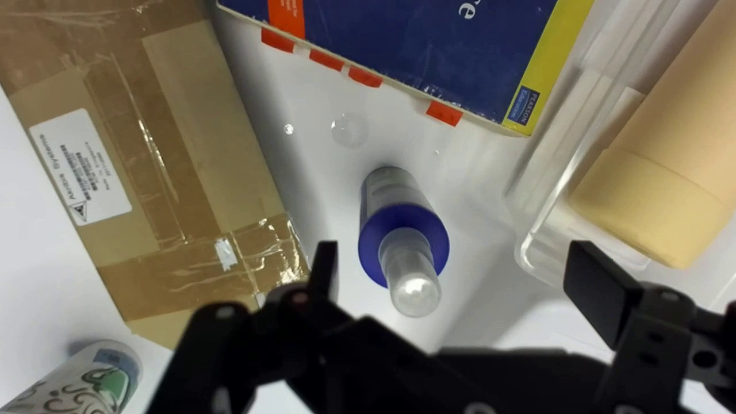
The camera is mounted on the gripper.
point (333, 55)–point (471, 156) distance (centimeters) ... 14.3
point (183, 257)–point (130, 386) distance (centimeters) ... 14.8
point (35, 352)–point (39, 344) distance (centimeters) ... 1.0
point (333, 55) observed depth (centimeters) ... 29.7
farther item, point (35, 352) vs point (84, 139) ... point (35, 352)
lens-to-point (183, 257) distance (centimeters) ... 30.9
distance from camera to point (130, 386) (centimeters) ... 36.5
